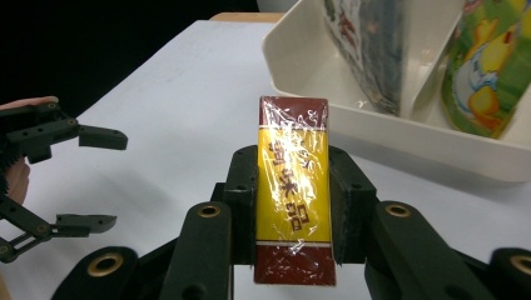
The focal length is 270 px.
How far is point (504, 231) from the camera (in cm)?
17.8
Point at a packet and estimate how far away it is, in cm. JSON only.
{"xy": [296, 261], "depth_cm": 8.4}
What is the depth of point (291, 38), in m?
0.28
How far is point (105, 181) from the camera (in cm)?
33.8
